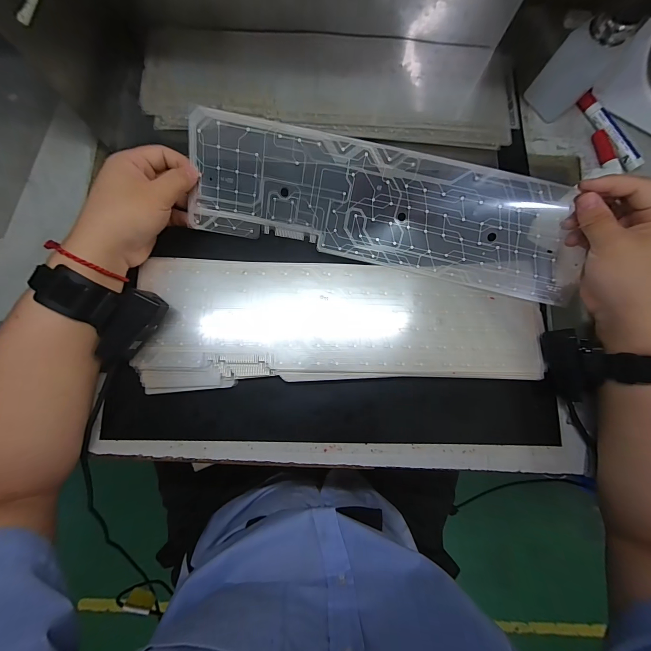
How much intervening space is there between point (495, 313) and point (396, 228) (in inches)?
5.49

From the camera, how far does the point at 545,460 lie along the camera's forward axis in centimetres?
32.1

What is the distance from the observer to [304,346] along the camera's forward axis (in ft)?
0.99

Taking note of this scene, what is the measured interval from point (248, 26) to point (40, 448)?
51.3cm

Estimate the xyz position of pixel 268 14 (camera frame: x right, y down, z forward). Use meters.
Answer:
(-0.070, -0.380, 0.366)

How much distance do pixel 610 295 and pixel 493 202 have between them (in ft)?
0.43

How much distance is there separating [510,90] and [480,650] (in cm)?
57.6

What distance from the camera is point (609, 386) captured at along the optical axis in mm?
289

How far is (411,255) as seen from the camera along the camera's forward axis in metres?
0.32

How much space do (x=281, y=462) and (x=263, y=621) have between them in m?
0.12

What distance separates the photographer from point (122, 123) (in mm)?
359

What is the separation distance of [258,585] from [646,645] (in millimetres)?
306

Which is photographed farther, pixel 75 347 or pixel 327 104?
pixel 327 104

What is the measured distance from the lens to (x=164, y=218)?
0.940 ft

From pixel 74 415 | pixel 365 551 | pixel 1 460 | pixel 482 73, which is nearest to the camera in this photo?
pixel 1 460

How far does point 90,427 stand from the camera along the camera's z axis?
28.6cm

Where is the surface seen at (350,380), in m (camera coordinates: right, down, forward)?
(0.026, 0.057, 0.309)

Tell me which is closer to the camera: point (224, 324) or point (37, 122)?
point (224, 324)

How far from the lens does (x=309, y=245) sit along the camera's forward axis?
33.3cm

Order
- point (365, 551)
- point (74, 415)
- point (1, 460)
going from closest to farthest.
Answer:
point (1, 460), point (74, 415), point (365, 551)

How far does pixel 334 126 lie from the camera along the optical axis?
0.36 m

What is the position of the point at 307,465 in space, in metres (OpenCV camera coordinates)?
(-0.018, 0.143, 0.305)

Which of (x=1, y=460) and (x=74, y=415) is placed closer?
(x=1, y=460)
